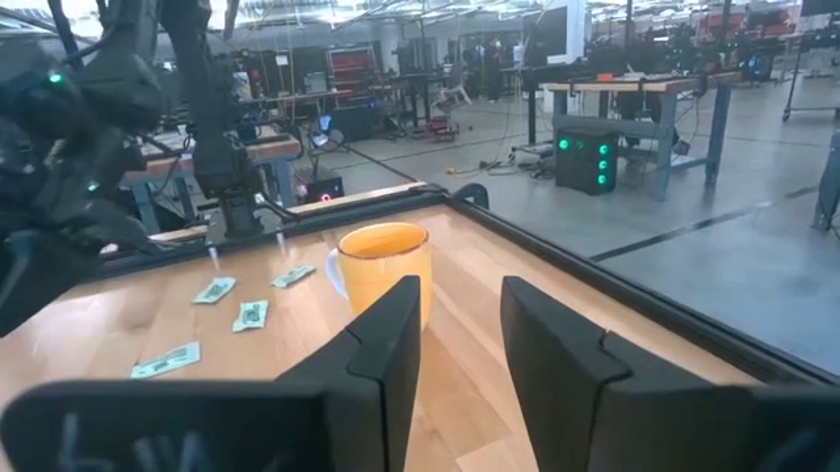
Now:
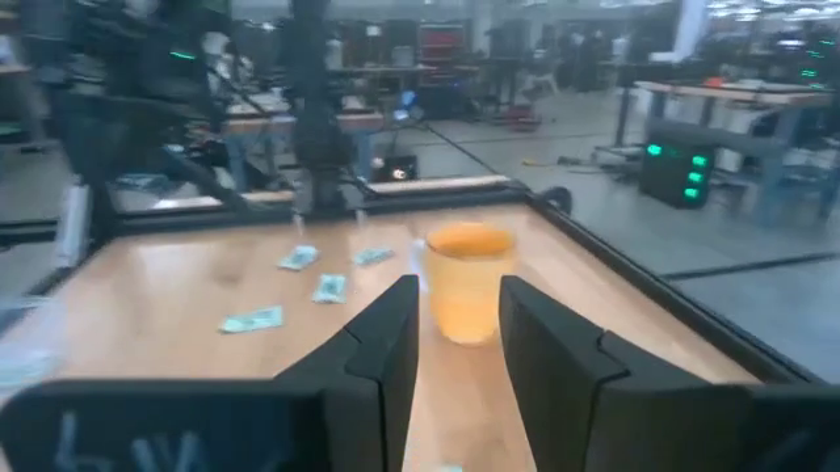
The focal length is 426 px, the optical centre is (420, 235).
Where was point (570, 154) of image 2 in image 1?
[489, 157]
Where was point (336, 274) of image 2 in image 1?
[257, 300]
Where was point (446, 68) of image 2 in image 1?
[360, 89]
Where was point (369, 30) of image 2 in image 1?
[278, 60]
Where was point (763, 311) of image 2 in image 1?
[677, 276]
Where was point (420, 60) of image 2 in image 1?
[334, 85]
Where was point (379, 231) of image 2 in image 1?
[302, 251]
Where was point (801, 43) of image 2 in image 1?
[668, 39]
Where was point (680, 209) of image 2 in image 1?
[594, 195]
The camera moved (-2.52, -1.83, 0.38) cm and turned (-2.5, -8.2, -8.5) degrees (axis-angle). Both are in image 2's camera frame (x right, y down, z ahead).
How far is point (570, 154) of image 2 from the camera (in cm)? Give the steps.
In image 1: (489, 157)
Lens distortion: small
Without the rotation = (489, 157) rotated by (2.5, 8.2, 8.5) degrees = (567, 151)
Shift in x = 567 − 570 = -3 px, too small to triangulate
Depth ≈ 418.3 cm
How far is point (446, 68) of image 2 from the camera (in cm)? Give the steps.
In image 1: (360, 89)
Lens distortion: small
Without the rotation = (360, 89) rotated by (2.5, 8.2, 8.5) degrees = (444, 66)
Shift in x = 444 − 446 = -2 px, too small to triangulate
Depth ≈ 445.5 cm
